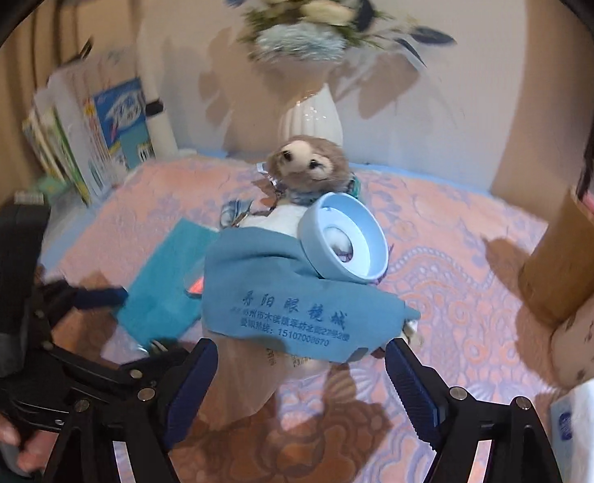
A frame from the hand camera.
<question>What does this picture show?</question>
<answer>It shows a robotic gripper in front of a cluttered heap of small household items on a patterned tabletop.</answer>
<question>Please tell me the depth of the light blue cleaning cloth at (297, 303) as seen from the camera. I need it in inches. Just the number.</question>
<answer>5</answer>
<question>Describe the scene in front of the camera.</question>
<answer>A pile of items, including a printed blue cloth, a roll of light blue tape and a small plush animal, sits on a table with a pink and blue patterned cover. A white vase of flowers stands behind the pile, with books on the left and brown cylindrical containers on the right. Black gripper parts reach in from the bottom and left edges.</answer>
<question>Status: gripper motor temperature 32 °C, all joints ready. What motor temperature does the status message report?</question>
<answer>32 °C</answer>
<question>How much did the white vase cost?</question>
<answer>Can't tell from the photo.</answer>
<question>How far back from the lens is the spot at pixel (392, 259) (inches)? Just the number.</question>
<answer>9</answer>
